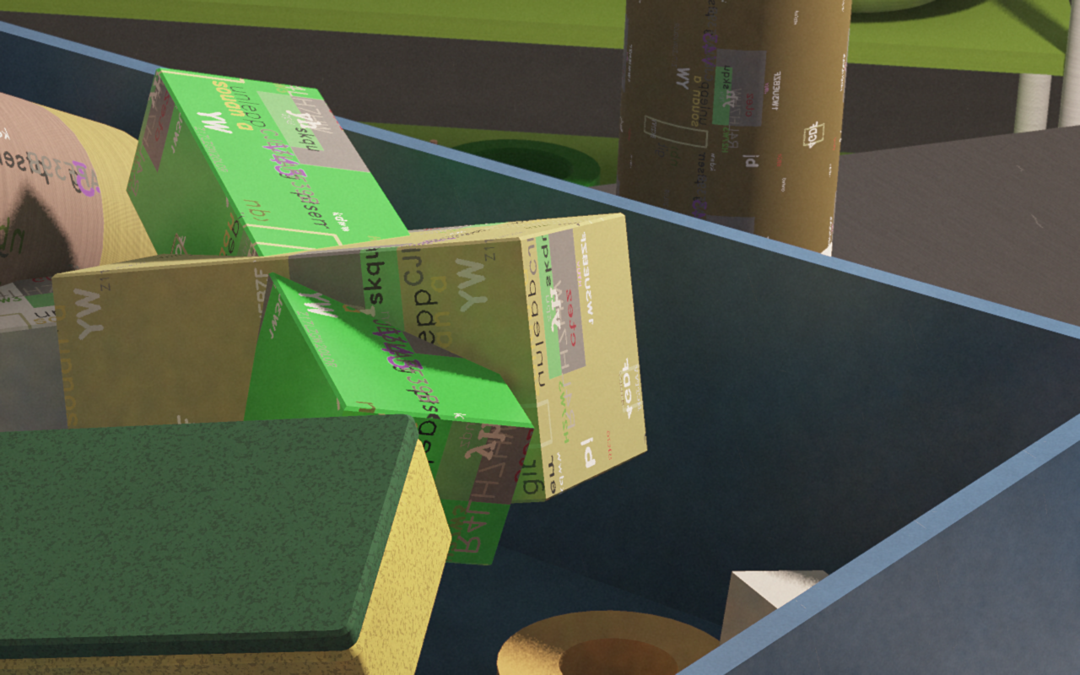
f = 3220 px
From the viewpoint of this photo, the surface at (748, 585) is 32.5 inches away.
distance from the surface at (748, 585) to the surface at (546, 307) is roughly 3.7 inches
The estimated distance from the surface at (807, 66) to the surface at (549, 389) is 12.1 inches.
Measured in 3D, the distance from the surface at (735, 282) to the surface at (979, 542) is 6.7 inches.
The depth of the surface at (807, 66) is 42.0 inches.
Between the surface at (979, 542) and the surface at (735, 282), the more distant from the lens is the surface at (735, 282).
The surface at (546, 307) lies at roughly 31.2 inches from the camera.
